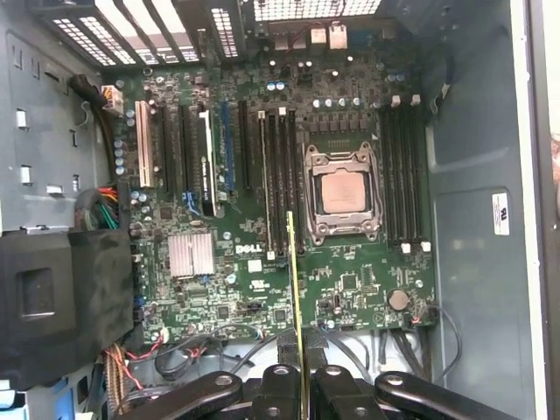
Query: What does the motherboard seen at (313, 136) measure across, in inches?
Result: I'd estimate 11.9 in.
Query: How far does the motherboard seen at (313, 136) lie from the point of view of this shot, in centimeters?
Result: Its depth is about 35.8 cm.
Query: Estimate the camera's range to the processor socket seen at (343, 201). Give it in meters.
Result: Its depth is about 0.353 m.
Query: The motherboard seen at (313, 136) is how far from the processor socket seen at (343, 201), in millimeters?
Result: 74 mm
